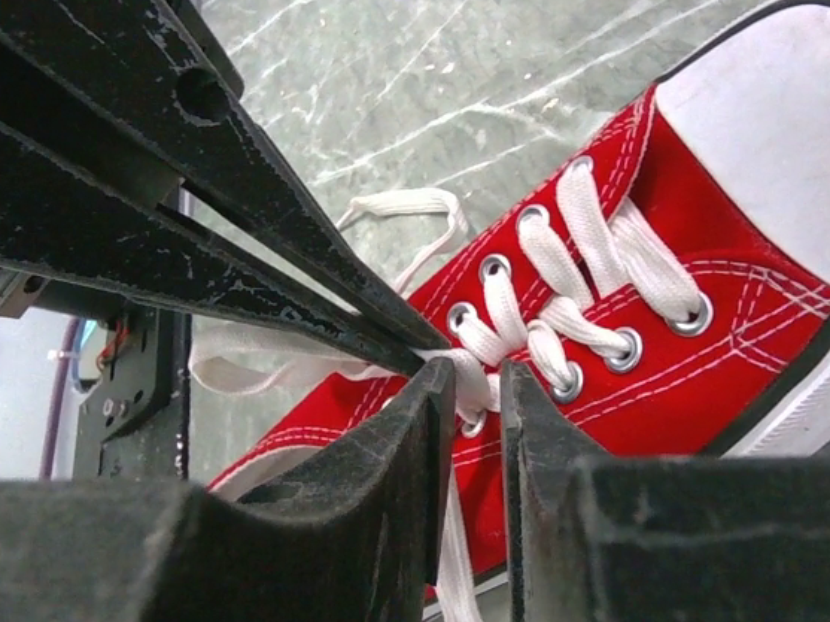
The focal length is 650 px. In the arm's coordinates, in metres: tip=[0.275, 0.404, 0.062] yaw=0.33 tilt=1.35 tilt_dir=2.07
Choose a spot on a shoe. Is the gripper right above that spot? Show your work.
Shoe: at (711, 281)
Spot straight below the gripper: (476, 375)
Offset right in the picture ~ 0.054 m
Offset up in the picture ~ 0.011 m
Picture right, in the arm's axes = (cos(yaw), sin(yaw)) = (cos(0.33), sin(0.33)) = (0.946, 0.324)
Picture up, in the arm's axes = (-sin(yaw), cos(yaw)) = (-0.324, 0.946)
Move = offset right * picture right + offset up * picture up = 0.054 * (0.946, 0.324) + 0.011 * (-0.324, 0.946) = (0.048, 0.028) m
Goal = tip + move = (0.275, 0.404) + (0.048, 0.028) = (0.323, 0.432) m
Distance to move = sqrt(0.048**2 + 0.028**2) = 0.056 m
Lined up (within 0.02 m)? 0.056 >= 0.02, so no
